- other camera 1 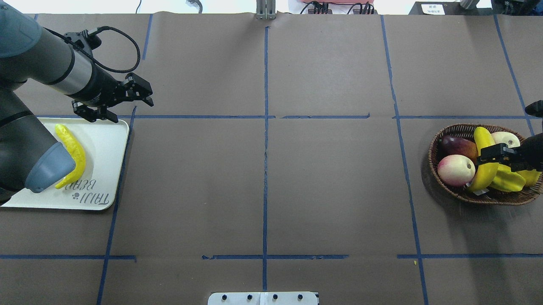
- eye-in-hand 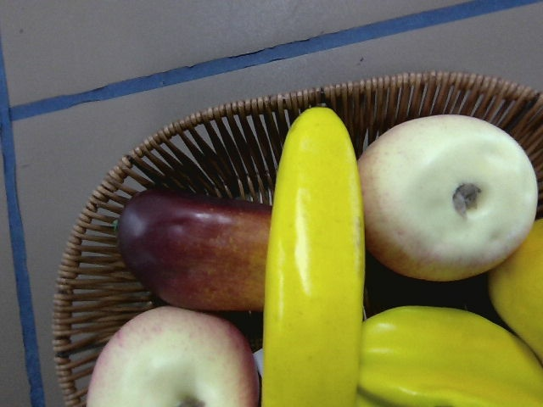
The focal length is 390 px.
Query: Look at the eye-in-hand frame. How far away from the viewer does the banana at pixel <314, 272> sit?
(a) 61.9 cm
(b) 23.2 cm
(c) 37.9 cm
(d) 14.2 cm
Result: d
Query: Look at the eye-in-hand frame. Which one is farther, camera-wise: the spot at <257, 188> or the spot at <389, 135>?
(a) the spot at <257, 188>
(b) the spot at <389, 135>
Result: a
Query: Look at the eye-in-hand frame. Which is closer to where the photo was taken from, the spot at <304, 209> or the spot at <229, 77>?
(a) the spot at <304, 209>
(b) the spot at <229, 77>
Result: a
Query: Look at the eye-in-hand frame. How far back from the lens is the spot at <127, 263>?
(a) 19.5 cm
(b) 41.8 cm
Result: a
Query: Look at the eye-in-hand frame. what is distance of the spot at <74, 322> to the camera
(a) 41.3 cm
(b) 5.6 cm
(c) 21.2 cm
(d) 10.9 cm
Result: c
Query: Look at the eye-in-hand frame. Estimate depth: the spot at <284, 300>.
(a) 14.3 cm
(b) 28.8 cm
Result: a
